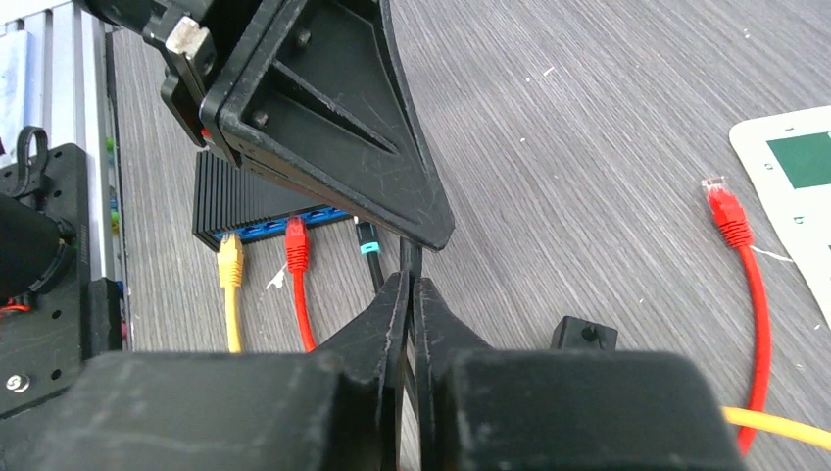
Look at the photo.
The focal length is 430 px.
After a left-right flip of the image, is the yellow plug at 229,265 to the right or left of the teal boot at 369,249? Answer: Right.
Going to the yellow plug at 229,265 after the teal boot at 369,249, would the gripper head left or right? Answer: Left.
